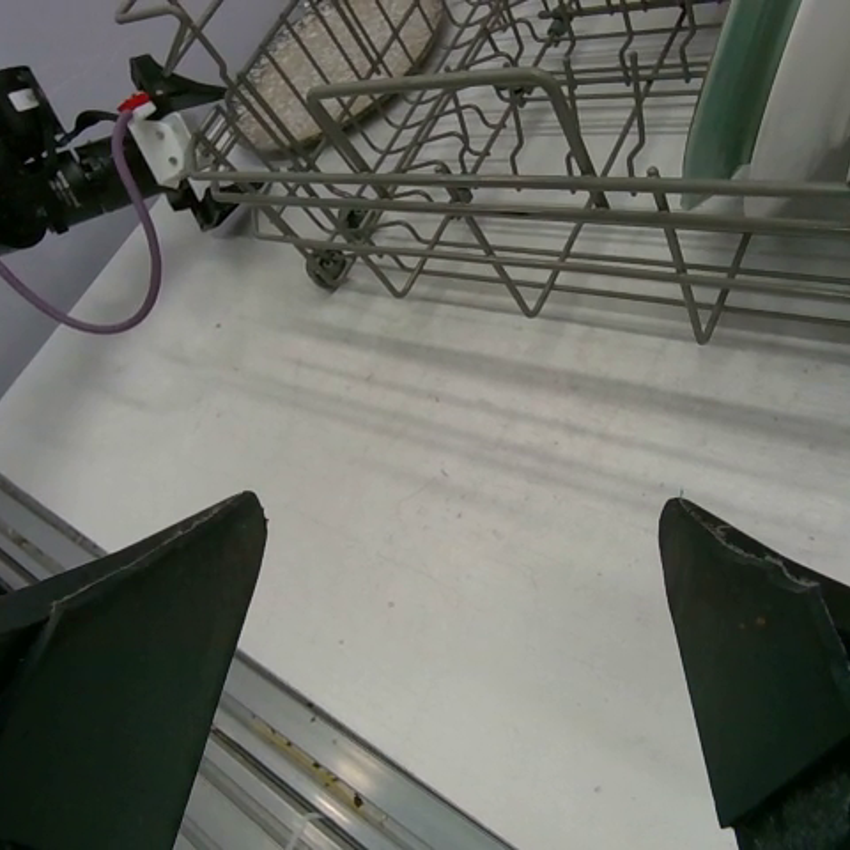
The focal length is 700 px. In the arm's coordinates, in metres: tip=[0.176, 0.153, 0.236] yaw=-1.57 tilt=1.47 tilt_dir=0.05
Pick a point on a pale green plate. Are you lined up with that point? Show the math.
Pale green plate: at (758, 25)
Where the gripper would land, going straight down: (671, 710)
Error right in the picture: about 0.097 m
Error up in the picture: about 0.200 m
Picture right, in the arm's axes = (cos(yaw), sin(yaw)) = (cos(-1.57), sin(-1.57)) = (0.001, -1.000)
Picture up, in the arm's axes = (-sin(yaw), cos(yaw)) = (1.000, 0.001)
Move = error right * picture right + error up * picture up = 0.097 * (0.001, -1.000) + 0.200 * (1.000, 0.001) = (0.200, -0.097) m
Goal = tip + move = (0.176, 0.153) + (0.200, -0.097) = (0.376, 0.056) m
Length of the move = sqrt(0.200^2 + (-0.097)^2) = 0.222 m
Lined up (within 0.02 m)? 0.222 >= 0.02, so no
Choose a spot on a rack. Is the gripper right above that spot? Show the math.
Rack: at (581, 160)
Where the gripper would land, going straight down: (671, 710)
Error right in the picture: about 0.023 m, after correcting for the viewing angle (in raw pixels, the point is left of the landing spot)
Error up in the picture: about 0.177 m
Picture right, in the arm's axes = (cos(yaw), sin(yaw)) = (cos(-1.57), sin(-1.57)) = (0.001, -1.000)
Picture up, in the arm's axes = (-sin(yaw), cos(yaw)) = (1.000, 0.001)
Move = error right * picture right + error up * picture up = 0.023 * (0.001, -1.000) + 0.177 * (1.000, 0.001) = (0.177, -0.023) m
Goal = tip + move = (0.176, 0.153) + (0.177, -0.023) = (0.353, 0.130) m
Length of the move = sqrt(0.177^2 + (-0.023)^2) = 0.178 m
Lined up (within 0.02 m)? 0.178 >= 0.02, so no
